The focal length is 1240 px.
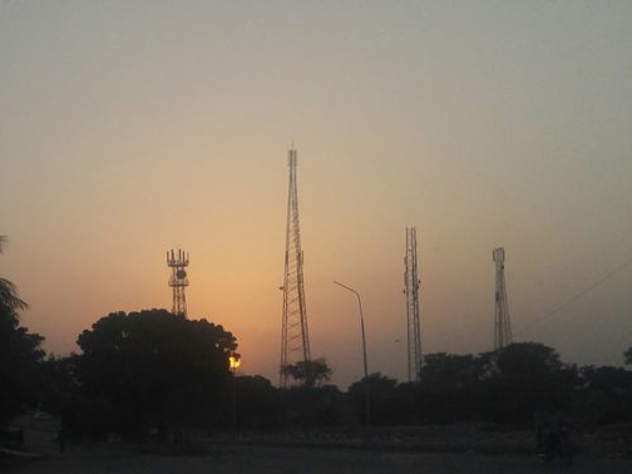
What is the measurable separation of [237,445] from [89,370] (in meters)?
9.52

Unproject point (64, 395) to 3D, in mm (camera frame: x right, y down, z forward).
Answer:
(-15277, 9722, 74725)

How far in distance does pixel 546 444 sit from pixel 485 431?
3718cm

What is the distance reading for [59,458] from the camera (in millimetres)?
47723

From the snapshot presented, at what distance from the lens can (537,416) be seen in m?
53.4

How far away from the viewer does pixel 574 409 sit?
77.3 metres

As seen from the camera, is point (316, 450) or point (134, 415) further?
point (134, 415)

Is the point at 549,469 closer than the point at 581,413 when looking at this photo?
Yes

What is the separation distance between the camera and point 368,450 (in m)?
51.4

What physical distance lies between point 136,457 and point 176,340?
47.8 ft

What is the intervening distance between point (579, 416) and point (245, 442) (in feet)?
64.0

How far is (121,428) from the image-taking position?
70.1m

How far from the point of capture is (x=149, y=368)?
211 feet

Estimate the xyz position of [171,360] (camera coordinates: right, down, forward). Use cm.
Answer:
(-754, 646, 6467)

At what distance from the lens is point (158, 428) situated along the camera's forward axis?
6786 centimetres

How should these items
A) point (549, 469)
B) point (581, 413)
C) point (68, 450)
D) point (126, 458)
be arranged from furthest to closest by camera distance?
point (581, 413) > point (68, 450) > point (126, 458) > point (549, 469)

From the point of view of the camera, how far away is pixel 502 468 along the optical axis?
34.3 m

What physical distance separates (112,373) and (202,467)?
102 ft

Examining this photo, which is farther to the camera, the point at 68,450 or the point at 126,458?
the point at 68,450

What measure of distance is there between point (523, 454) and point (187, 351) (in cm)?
2453

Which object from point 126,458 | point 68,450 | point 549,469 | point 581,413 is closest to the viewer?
point 549,469

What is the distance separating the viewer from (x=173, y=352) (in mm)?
64819

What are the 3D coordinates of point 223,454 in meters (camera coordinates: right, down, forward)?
(-3.88, 9.18, 52.47)
